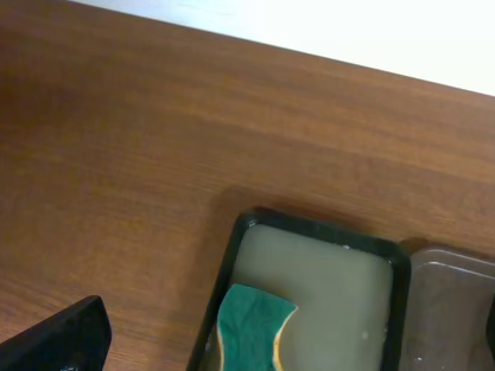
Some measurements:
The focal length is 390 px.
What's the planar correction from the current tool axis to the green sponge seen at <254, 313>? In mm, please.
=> left: 45; down: 207
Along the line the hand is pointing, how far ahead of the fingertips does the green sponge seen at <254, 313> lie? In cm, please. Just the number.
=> 20.5
